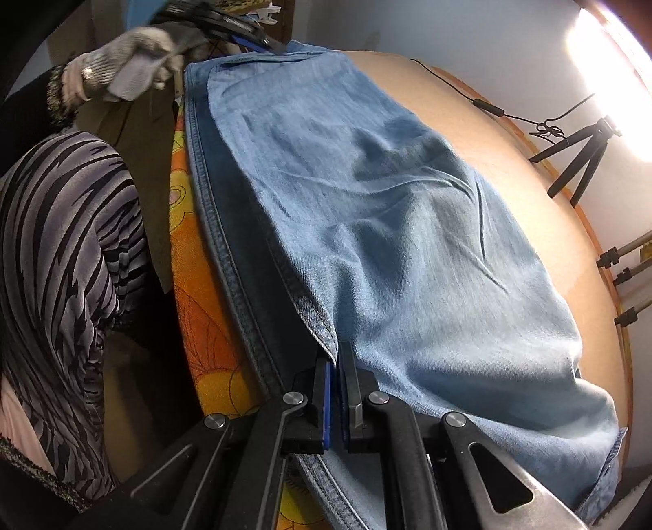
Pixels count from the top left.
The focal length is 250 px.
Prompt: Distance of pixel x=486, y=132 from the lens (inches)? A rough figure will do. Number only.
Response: 12

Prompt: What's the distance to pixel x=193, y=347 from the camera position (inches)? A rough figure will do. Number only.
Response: 5

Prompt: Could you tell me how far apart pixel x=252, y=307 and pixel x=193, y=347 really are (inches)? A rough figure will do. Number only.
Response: 2

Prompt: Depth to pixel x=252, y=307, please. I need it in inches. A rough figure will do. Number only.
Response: 6

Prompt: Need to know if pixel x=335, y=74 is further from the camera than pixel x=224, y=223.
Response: Yep

